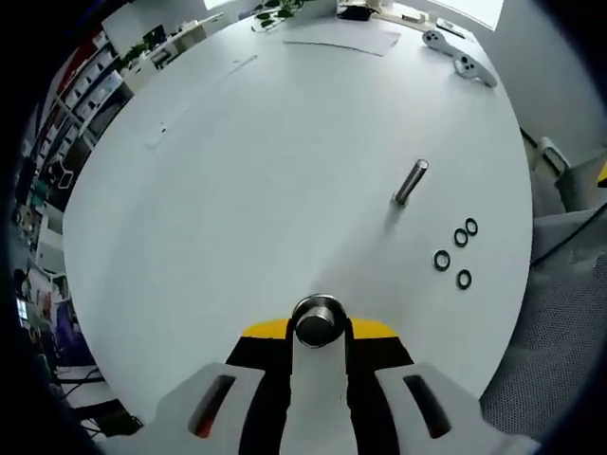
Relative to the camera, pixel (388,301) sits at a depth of 151 mm.
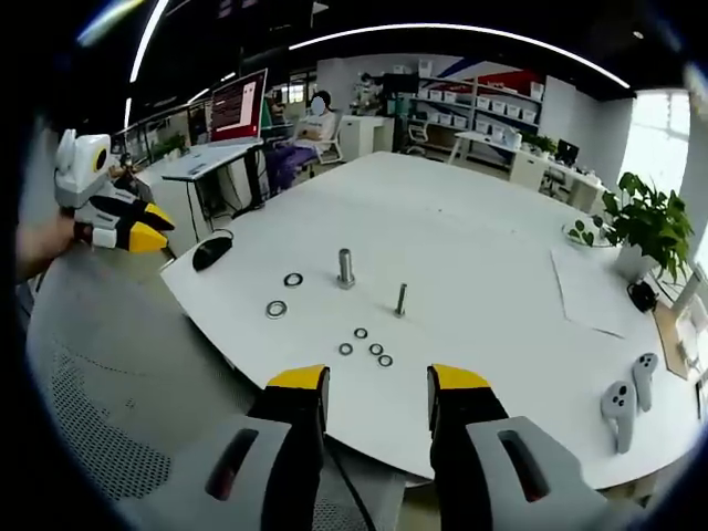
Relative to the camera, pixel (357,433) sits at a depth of 209 mm.
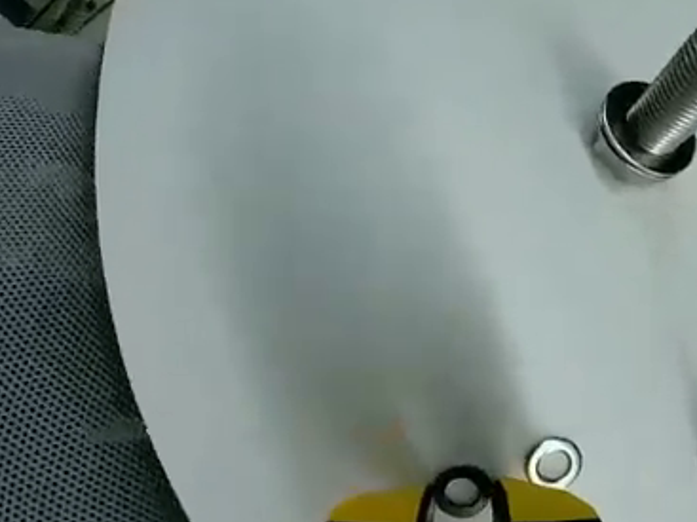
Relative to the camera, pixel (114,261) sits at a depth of 159 mm.
